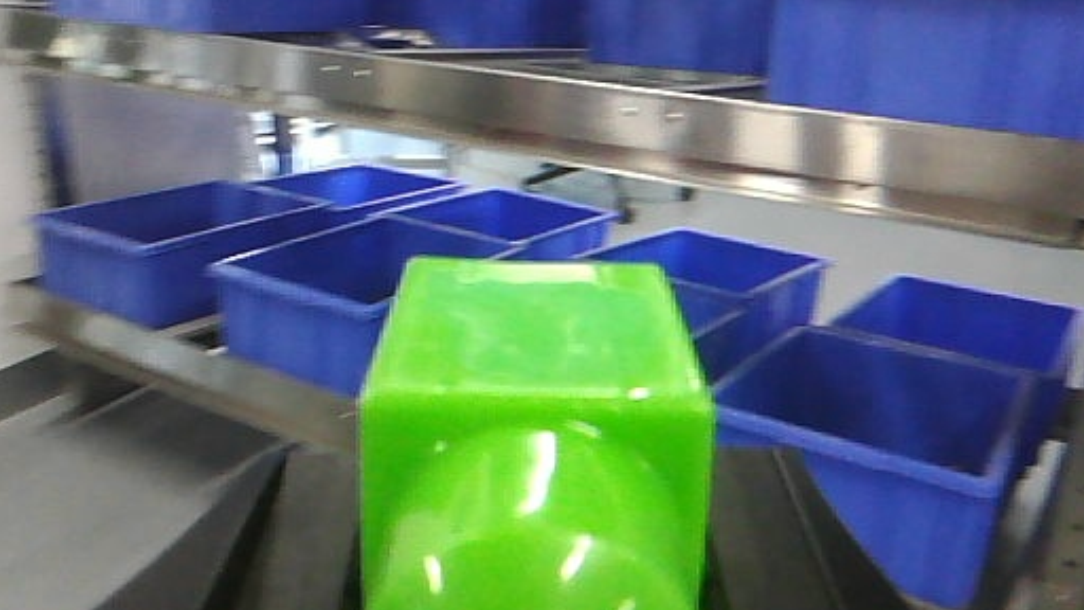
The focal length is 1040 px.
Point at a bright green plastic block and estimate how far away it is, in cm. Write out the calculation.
Location: (534, 375)
Endpoints: (361, 516), (708, 522)
Size in the image = √((708 - 361)² + (522 - 516)²) = 347 px
Real size ≈ 3.0 cm
Distance from the camera = focal length × real size / size in the image = 1040 × 3.0 / 347 = 9.0 cm
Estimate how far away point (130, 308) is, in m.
1.888
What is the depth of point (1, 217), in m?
2.014
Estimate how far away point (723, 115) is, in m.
1.186
